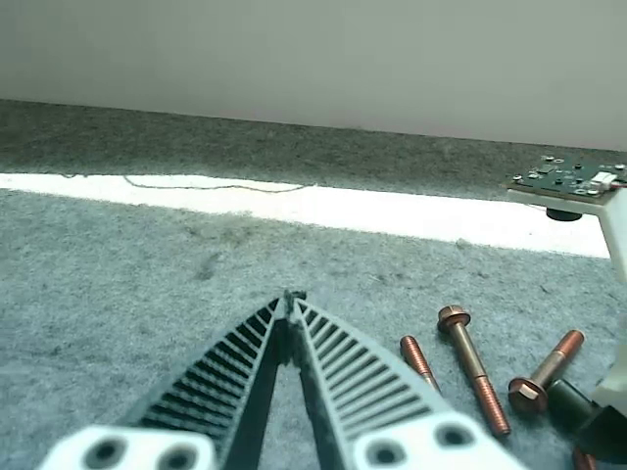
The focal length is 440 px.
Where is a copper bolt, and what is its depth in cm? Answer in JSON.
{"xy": [454, 318], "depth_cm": 26.5}
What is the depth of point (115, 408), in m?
0.224
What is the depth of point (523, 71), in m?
0.425
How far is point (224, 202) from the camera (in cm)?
35.9
